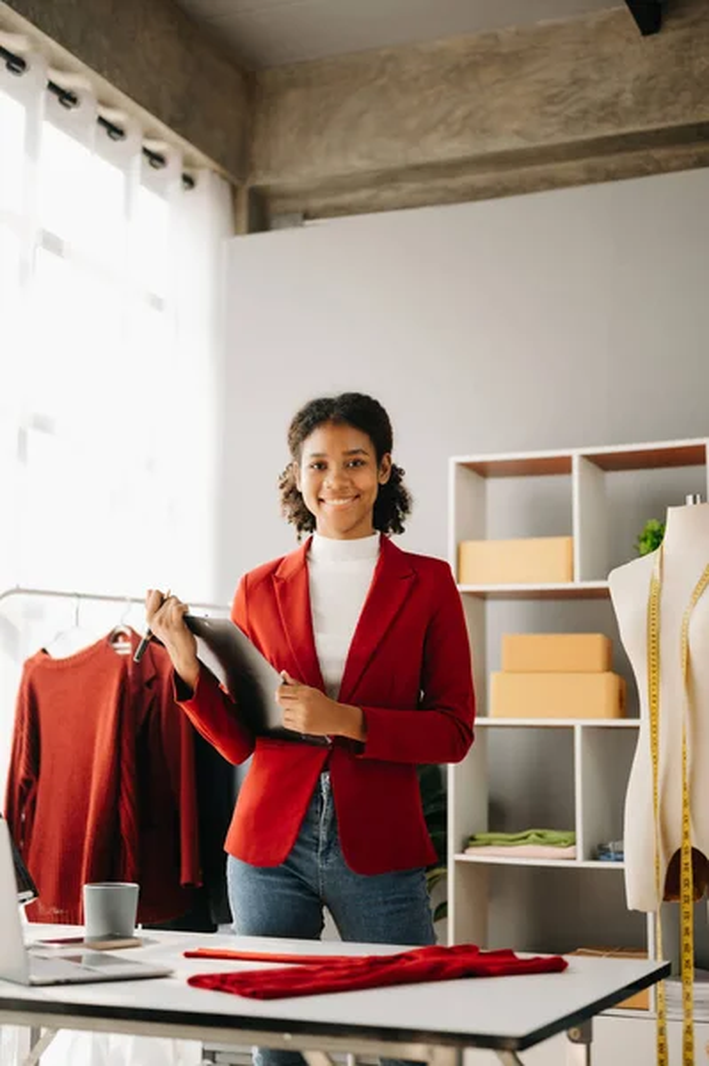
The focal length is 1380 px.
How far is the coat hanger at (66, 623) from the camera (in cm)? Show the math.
Edges: (69, 595), (58, 657)
Physical span ≈ 18.0 cm
Span in pixels = √((69 - 58)² + (657 - 595)²) = 63 px
Distance = focal length · physical span / span in pixels = 1380 · 18.0 / 63 = 394.3 cm
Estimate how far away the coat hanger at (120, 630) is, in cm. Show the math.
Edges: (122, 596), (121, 655)
Physical span ≈ 16.1 cm
Span in pixels = √((122 - 121)² + (655 - 596)²) = 59 px
Distance = focal length · physical span / span in pixels = 1380 · 16.1 / 59 = 376.6 cm
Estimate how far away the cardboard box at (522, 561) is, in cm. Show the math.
Edges: (457, 564), (573, 559)
Physical span ≈ 33.7 cm
Span in pixels = √((573 - 457)² + (564 - 559)²) = 116 px
Distance = focal length · physical span / span in pixels = 1380 · 33.7 / 116 = 400.9 cm
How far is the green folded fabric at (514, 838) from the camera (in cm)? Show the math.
Edges: (467, 838), (575, 838)
Physical span ≈ 30.9 cm
Span in pixels = 575 - 467 = 108 px
Distance = focal length · physical span / span in pixels = 1380 · 30.9 / 108 = 394.8 cm
